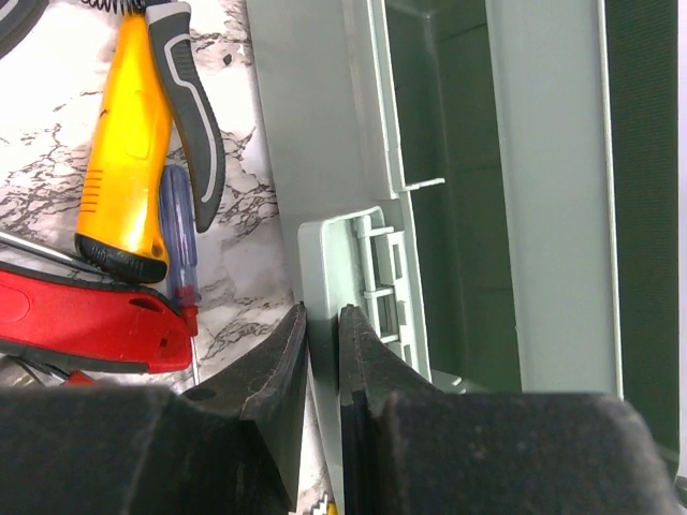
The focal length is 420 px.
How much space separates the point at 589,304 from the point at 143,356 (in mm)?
239

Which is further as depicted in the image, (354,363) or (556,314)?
(556,314)

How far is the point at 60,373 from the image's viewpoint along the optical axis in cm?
17.6

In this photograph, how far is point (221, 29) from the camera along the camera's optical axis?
232 mm

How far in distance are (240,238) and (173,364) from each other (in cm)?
8.1

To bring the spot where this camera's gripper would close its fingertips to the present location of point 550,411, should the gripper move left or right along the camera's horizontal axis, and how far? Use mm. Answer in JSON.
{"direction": "right", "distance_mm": 22}

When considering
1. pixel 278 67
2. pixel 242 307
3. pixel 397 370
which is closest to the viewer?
pixel 397 370

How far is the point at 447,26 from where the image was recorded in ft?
0.958

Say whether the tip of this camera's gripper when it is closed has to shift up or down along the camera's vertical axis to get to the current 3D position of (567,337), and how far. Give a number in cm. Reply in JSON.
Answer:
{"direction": "down", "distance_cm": 2.7}

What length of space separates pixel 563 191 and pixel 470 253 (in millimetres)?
94

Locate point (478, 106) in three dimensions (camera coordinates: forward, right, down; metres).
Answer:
(0.292, 0.092, -0.109)

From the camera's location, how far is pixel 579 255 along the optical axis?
24.0 centimetres

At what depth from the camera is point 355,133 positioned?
0.578 ft

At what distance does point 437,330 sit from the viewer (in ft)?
1.078

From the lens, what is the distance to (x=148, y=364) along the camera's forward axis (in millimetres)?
188

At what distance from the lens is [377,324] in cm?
17.0

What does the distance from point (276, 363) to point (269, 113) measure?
181 mm

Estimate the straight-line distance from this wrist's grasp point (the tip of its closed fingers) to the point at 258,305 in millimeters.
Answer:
115

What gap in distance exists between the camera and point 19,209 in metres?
0.172

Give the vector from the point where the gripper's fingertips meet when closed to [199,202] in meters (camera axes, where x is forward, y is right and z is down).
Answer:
(0.034, -0.058, -0.045)

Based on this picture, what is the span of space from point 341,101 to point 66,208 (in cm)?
13.0

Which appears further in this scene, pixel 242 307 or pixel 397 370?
pixel 242 307

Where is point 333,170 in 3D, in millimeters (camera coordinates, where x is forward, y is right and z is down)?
(196, -6, -43)

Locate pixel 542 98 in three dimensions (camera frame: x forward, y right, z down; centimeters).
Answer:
(23.8, 11.2, -9.4)

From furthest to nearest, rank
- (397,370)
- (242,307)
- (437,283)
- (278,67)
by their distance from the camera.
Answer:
(437,283) → (242,307) → (278,67) → (397,370)

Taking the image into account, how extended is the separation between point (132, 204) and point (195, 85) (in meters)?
0.060
